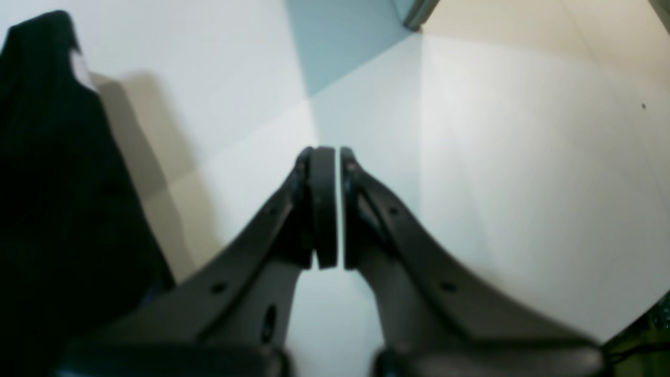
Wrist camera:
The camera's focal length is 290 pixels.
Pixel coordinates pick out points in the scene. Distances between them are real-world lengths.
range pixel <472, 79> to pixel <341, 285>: 10.7 inches
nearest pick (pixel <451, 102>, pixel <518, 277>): pixel <518, 277>
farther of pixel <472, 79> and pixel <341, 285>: pixel <472, 79>
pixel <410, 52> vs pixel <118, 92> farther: pixel <410, 52>
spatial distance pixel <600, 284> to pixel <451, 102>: 9.3 inches
